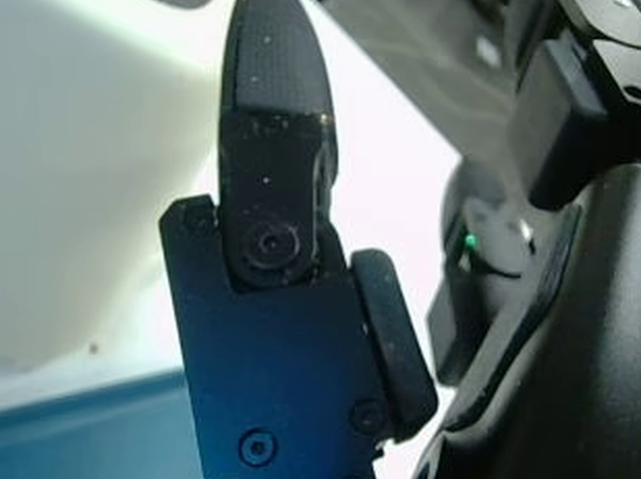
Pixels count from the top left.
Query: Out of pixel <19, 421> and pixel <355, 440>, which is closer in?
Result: Pixel <355, 440>
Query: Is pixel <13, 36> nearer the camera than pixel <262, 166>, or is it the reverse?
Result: Pixel <262, 166>
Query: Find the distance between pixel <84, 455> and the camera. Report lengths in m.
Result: 0.242 metres
